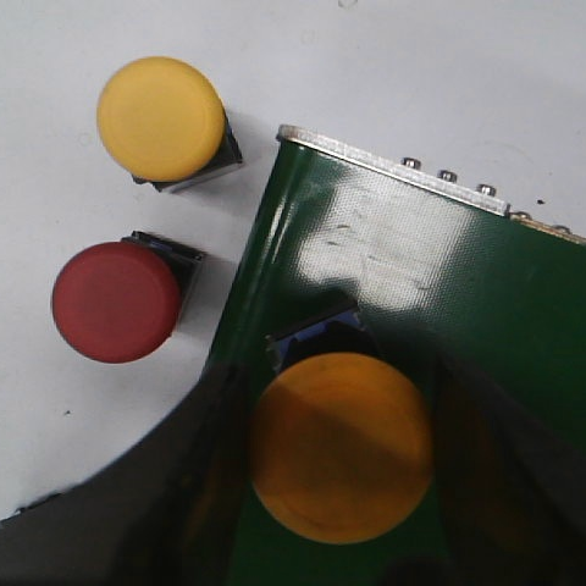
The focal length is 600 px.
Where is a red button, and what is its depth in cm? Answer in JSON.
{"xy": [116, 296], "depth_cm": 18.8}
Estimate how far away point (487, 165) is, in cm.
27.5
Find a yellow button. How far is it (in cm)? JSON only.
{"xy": [160, 112], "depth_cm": 18.7}
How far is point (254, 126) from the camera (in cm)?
26.4
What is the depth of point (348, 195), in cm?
19.8
